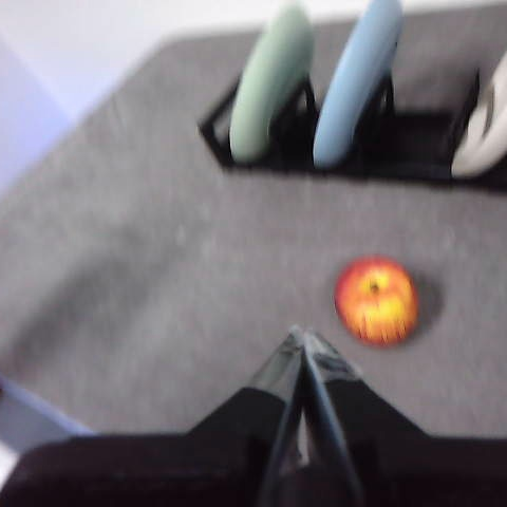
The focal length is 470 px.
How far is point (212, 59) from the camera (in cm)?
91.0
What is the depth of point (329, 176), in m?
0.587
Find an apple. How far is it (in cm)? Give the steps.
Position in the image: (376, 298)
Edge pixels: (376, 257), (376, 344)
Span in pixels = 344 − 257 = 87 px
Actual span ≈ 7.4 cm
Depth = focal length × actual span / span in pixels = 470 × 7.4 / 87 = 40.0 cm
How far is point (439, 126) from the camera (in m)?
0.567
